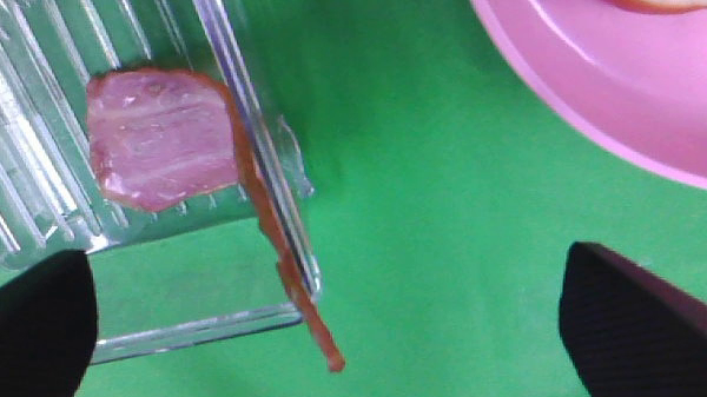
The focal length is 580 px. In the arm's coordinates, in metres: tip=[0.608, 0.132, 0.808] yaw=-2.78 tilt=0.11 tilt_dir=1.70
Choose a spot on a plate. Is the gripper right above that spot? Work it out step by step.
Plate: pixel (619, 72)
Where the gripper would land: (330, 121)
Gap right in the image ≈ 0.082 m
Gap up in the image ≈ 0.026 m
Image right, in the arm's axes = (cos(yaw), sin(yaw)) = (cos(-2.78), sin(-2.78)) = (-0.935, -0.354)
Image up, in the arm's axes = (-sin(yaw), cos(yaw)) = (0.354, -0.935)
Move = gap right * image right + gap up * image up = 0.082 * (-0.935, -0.354) + 0.026 * (0.354, -0.935) = (-0.067, -0.053) m
Goal = tip + move = (0.608, 0.132) + (-0.067, -0.053) = (0.541, 0.079) m
Length of the move = sqrt((-0.067)^2 + (-0.053)^2) = 0.085 m
Lined up (within 0.02 m)? 0.085 >= 0.02, so no
